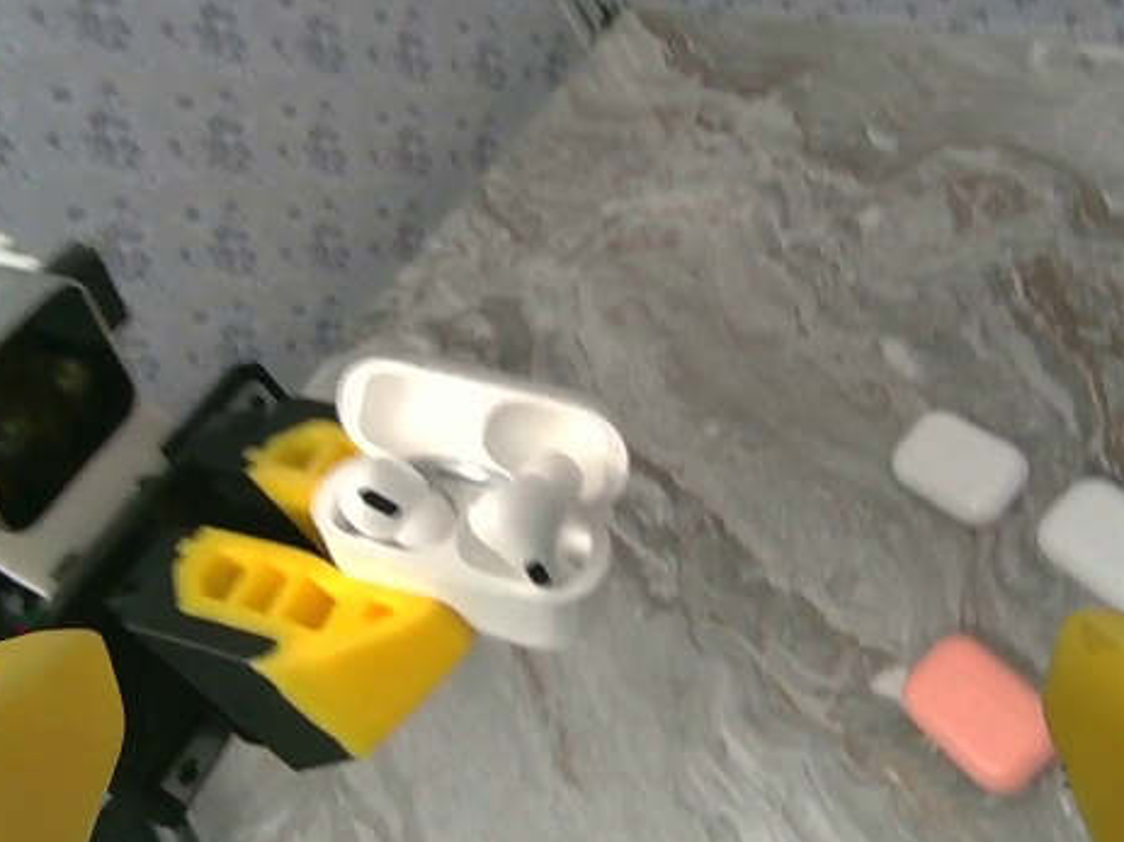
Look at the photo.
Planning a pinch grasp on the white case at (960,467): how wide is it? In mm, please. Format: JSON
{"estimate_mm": 57}
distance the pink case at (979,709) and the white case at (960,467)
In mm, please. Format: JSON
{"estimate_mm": 112}
